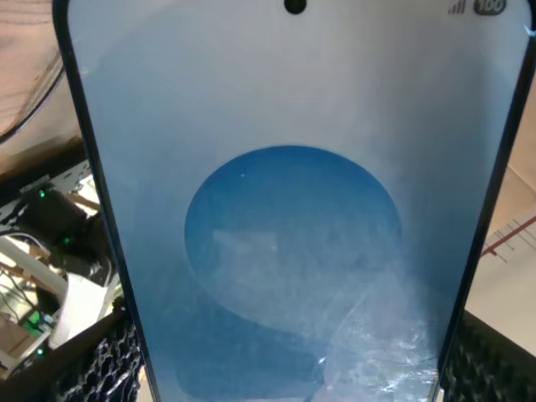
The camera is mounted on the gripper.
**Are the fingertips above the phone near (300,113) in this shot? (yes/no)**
no

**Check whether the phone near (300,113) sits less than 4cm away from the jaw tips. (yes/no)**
no

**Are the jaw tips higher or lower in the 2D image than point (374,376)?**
higher

